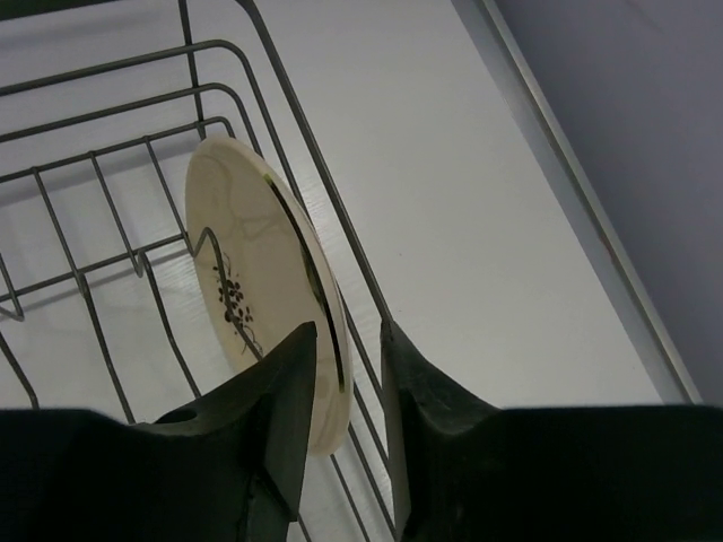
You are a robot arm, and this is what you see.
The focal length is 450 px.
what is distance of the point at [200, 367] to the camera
Looks like 26.6 centimetres.

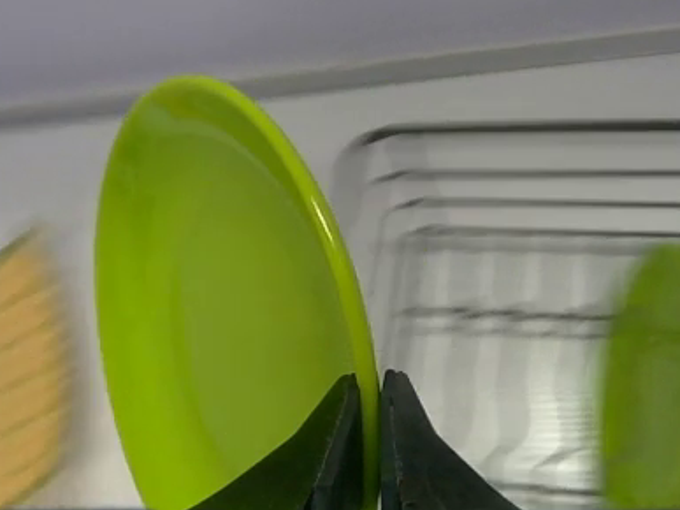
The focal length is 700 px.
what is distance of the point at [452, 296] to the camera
Looks like 47.6 centimetres.

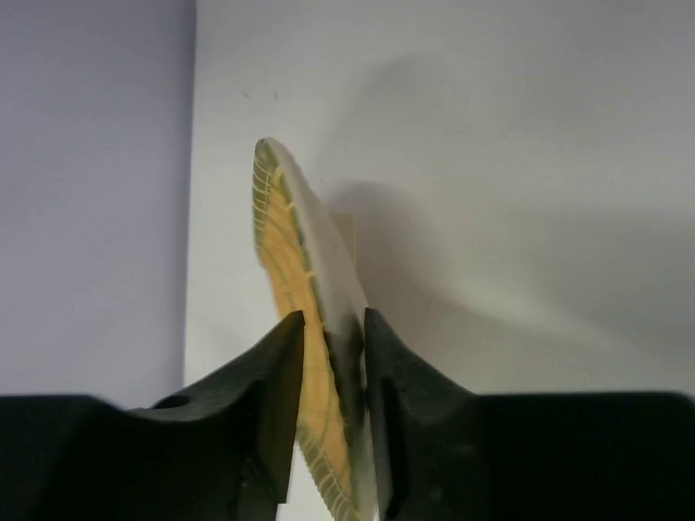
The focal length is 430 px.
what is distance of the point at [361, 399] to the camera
Looks like 14.1 centimetres.

